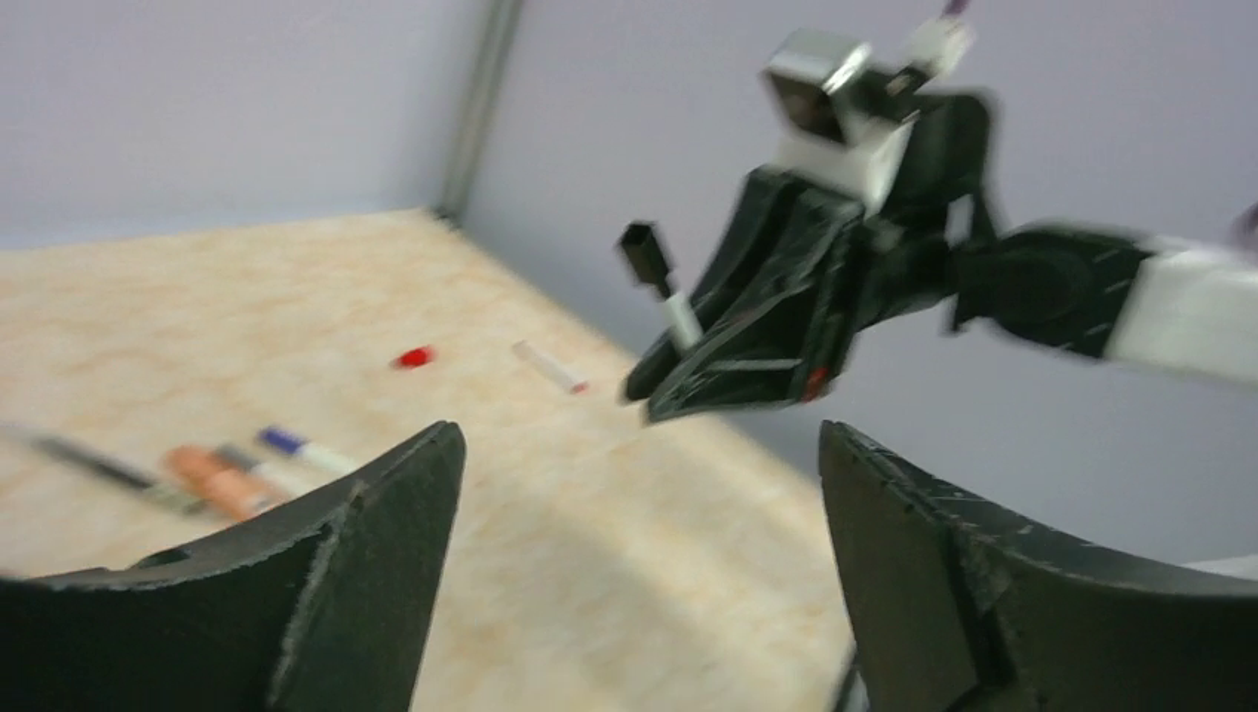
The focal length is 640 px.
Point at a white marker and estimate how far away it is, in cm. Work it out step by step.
Location: (574, 384)
Edges: (517, 344), (584, 391)
Apparent size = sqrt((584 - 517)^2 + (391 - 344)^2) = 82 px
Actual size ≈ 8.9 cm
Distance from the camera = focal length * actual size / apparent size = 640 * 8.9 / 82 = 69.5 cm
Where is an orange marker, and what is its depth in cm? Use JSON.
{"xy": [242, 497], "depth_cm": 39.8}
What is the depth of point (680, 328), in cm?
27.1
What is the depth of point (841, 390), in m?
0.723
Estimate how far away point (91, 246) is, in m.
0.544
